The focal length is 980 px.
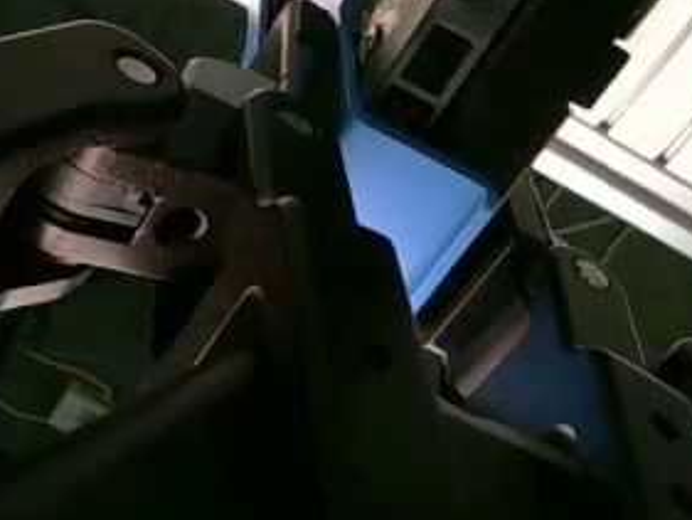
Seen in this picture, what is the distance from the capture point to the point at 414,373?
0.289ft

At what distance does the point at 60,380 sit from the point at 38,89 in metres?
1.639

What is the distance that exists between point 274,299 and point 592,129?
45.8cm

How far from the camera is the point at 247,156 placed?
0.110 m

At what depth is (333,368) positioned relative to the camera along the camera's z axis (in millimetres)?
83

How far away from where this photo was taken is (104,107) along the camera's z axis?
0.332ft

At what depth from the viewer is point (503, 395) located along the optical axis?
0.121 metres

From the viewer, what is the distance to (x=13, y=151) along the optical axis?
0.091 meters

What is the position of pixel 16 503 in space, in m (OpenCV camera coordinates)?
(-0.023, 0.017, 0.067)

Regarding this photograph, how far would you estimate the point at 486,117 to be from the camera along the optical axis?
13.2 cm

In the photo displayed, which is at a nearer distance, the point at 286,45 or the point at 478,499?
the point at 478,499

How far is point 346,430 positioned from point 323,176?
3.9cm

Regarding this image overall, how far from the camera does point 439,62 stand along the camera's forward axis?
13.0 cm

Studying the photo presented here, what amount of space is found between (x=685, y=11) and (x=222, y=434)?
46.4 centimetres

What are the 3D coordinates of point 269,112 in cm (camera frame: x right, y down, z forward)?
(-0.9, -1.8, 11.7)

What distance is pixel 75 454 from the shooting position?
0.073 meters

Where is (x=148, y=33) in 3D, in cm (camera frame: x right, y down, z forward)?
(-27.6, -31.7, 133.0)

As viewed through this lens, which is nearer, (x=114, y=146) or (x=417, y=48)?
(x=114, y=146)

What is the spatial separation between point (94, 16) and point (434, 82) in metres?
1.276

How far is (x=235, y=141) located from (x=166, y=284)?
19mm
